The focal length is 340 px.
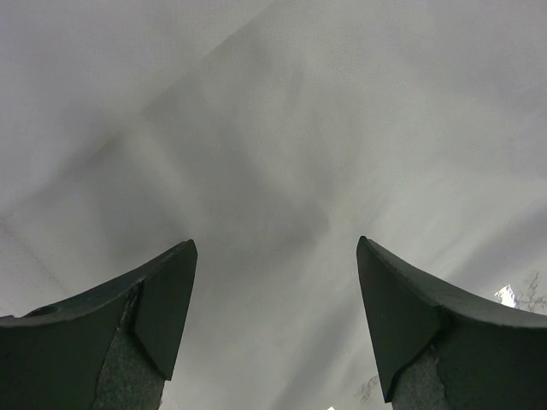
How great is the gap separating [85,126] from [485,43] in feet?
0.612

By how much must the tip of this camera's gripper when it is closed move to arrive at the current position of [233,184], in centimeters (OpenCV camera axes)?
(-1.9, -2.8, 0.4)

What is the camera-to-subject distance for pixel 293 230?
16.6 centimetres

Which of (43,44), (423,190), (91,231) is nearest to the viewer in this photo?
(43,44)

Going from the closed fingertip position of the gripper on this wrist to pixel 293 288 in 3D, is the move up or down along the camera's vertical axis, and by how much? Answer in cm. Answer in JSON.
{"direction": "down", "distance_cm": 2.4}

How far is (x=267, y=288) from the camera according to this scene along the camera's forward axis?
0.172 meters

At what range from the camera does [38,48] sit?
0.123m

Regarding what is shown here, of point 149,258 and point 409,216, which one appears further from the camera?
point 409,216

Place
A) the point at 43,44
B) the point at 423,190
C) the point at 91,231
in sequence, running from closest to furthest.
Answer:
the point at 43,44
the point at 91,231
the point at 423,190

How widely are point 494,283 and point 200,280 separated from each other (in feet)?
0.587

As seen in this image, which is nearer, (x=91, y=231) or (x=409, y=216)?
(x=91, y=231)

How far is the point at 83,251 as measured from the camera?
0.146 metres

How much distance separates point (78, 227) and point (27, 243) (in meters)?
0.021

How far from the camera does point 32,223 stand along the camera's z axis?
5.46 inches

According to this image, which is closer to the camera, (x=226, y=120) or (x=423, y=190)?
(x=226, y=120)

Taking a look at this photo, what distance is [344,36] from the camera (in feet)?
0.479

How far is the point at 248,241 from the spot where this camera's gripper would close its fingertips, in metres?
0.018

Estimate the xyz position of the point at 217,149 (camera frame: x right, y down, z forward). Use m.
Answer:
(-0.027, -0.025, 0.147)

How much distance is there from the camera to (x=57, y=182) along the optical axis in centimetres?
13.7

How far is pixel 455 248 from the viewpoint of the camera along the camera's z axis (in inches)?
7.57

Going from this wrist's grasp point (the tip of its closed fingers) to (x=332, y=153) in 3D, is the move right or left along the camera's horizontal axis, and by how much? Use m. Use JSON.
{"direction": "right", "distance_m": 0.028}

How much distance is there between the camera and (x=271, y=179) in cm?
15.6

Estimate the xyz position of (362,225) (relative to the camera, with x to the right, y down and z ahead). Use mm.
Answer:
(44, 10, 174)

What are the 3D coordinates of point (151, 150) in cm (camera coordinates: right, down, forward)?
(-5.4, -2.4, 14.1)

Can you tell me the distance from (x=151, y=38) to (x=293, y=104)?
6.3cm

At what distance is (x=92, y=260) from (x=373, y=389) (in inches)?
7.11

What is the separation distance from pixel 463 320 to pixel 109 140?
0.137 meters
